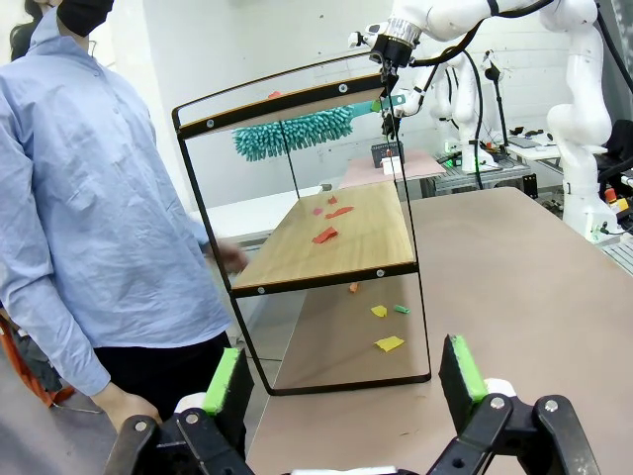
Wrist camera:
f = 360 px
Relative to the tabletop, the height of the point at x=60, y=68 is 53.2 cm.
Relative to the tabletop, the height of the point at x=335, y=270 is 16.3 cm.
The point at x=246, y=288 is 16.0 cm above the tabletop.
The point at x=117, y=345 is 6.3 cm above the tabletop.
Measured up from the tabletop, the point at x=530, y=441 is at 21.9 cm.
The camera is 31.2 cm above the tabletop.
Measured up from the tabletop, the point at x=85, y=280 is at 18.3 cm.
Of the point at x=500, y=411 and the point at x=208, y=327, the point at x=208, y=327 is lower.
